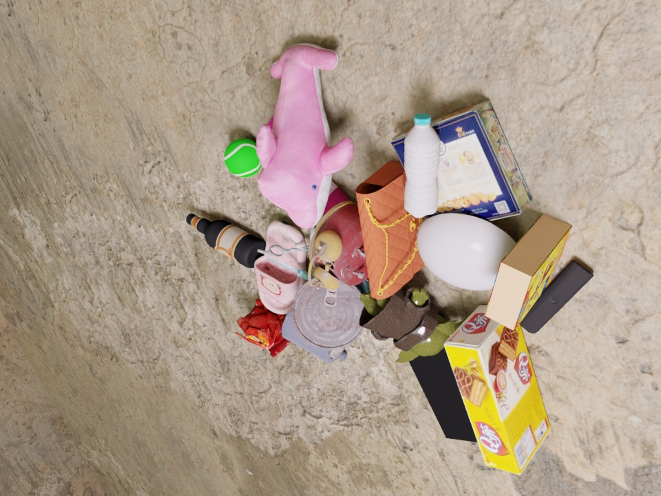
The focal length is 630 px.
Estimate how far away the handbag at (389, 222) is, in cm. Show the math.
Endpoints: (381, 167), (399, 290)
Real size ≈ 17.9 cm
Apparent size = √((399 − 381)² + (290 − 167)²) = 124 px
Depth = focal length × real size / apparent size = 630 × 17.9 / 124 = 90.9 cm
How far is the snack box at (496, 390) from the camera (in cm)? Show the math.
Endpoints: (473, 311), (525, 466)
Real size ≈ 24.3 cm
Apparent size = √((525 − 473)² + (466 − 311)²) = 163 px
Depth = focal length × real size / apparent size = 630 × 24.3 / 163 = 93.9 cm
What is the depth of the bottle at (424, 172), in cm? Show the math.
Endpoints: (423, 113), (420, 218)
Real size ≈ 13.4 cm
Apparent size = √((423 − 420)² + (218 − 113)²) = 105 px
Depth = focal length × real size / apparent size = 630 × 13.4 / 105 = 80.4 cm
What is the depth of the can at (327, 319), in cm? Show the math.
Endpoints: (291, 309), (362, 309)
Real size ≈ 12.3 cm
Apparent size = 362 − 291 = 71 px
Depth = focal length × real size / apparent size = 630 × 12.3 / 71 = 109.1 cm
